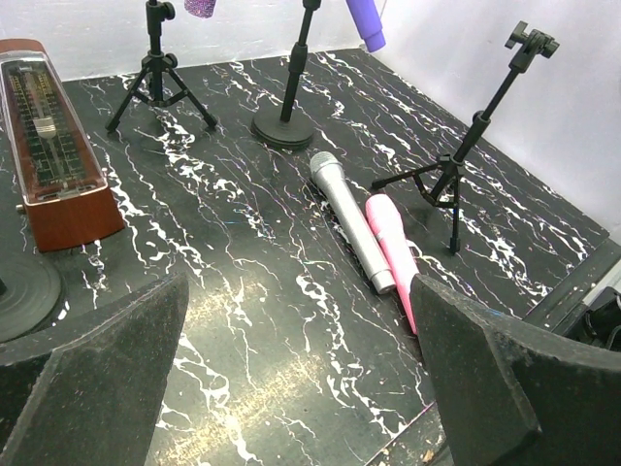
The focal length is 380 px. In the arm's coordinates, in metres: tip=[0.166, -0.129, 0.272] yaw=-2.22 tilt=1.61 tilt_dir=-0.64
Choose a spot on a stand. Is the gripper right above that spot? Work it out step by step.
Stand: pixel (536, 43)
Going straight down, the gripper lands at: (233, 446)
Gap right in the image: about 0.261 m
Gap up in the image: about 0.350 m
Image right, in the arm's axes = (cos(yaw), sin(yaw)) = (cos(-2.22), sin(-2.22)) = (-0.605, -0.797)
Image up, in the arm's axes = (-sin(yaw), cos(yaw)) = (0.797, -0.605)
Move = gap right * image right + gap up * image up = 0.261 * (-0.605, -0.797) + 0.350 * (0.797, -0.605) = (0.121, -0.420) m
New position = tip + move = (0.166, -0.129) + (0.121, -0.420) = (0.287, -0.549) m
Distance to move = sqrt(0.121^2 + (-0.420)^2) = 0.437 m
Lined up (within 0.02 m)? 0.437 >= 0.02, so no
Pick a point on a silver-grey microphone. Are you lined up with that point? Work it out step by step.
Silver-grey microphone: pixel (326, 169)
Going straight down, the gripper lands at: (233, 446)
Gap right in the image: about 0.087 m
Gap up in the image: about 0.356 m
Image right, in the arm's axes = (cos(yaw), sin(yaw)) = (cos(-2.22), sin(-2.22)) = (-0.605, -0.797)
Image up, in the arm's axes = (-sin(yaw), cos(yaw)) = (0.797, -0.605)
Move = gap right * image right + gap up * image up = 0.087 * (-0.605, -0.797) + 0.356 * (0.797, -0.605) = (0.231, -0.285) m
New position = tip + move = (0.166, -0.129) + (0.231, -0.285) = (0.397, -0.414) m
Distance to move = sqrt(0.231^2 + (-0.285)^2) = 0.367 m
Lined up (within 0.02 m)? 0.367 >= 0.02, so no
